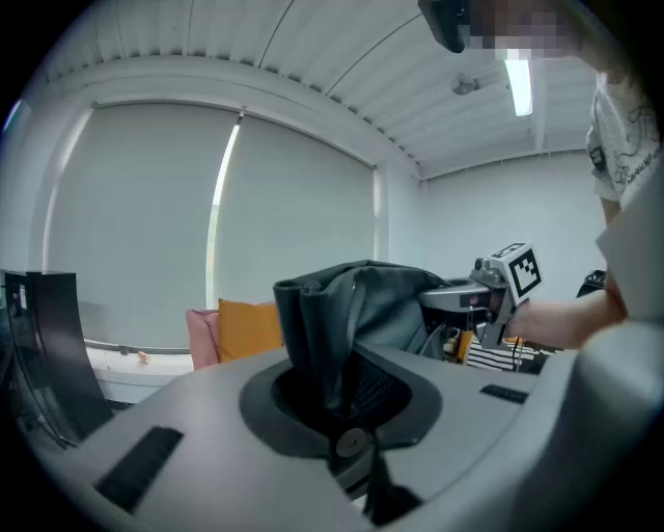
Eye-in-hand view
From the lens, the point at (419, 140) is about 165 centimeters away.
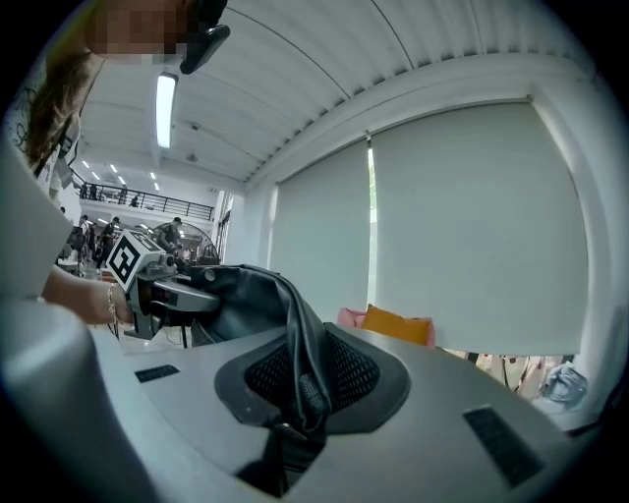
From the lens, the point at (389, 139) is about 116 centimeters away.
